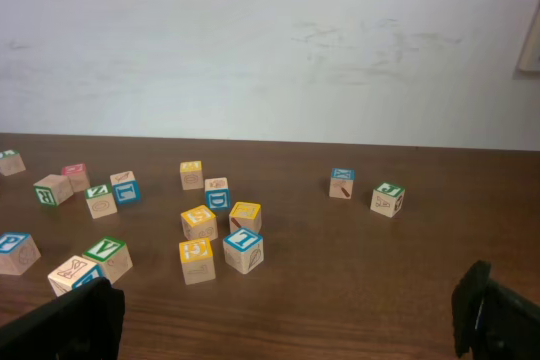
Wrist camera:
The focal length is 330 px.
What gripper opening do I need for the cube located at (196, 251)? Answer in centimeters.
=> 2.9 centimeters, roughly.
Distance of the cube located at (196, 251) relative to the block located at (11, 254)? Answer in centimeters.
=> Roughly 18.7 centimeters.
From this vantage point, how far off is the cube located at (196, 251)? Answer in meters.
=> 0.317 meters or so.
